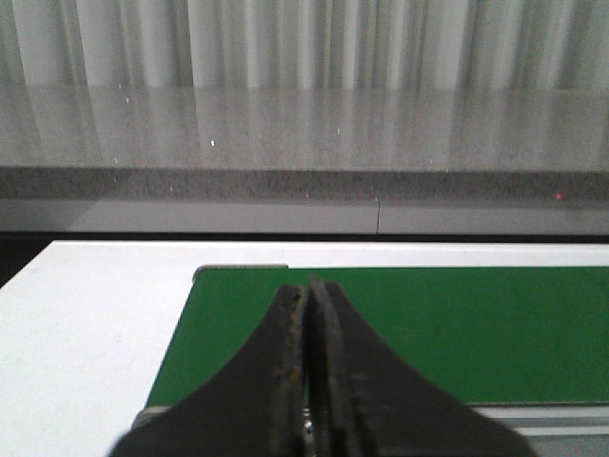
Input: How far back from the lens is point (25,376)? [inches]
Output: Roughly 14.8 inches.
Input: closest to cam between point (515,242) and point (304,439)?
Output: That would be point (304,439).
Input: Checking: how far is point (97,387) from my camera right now? [inches]
Output: Roughly 14.4 inches.
Input: Distance, point (343,58) to point (304,439)? [inches]
Output: About 38.5 inches.
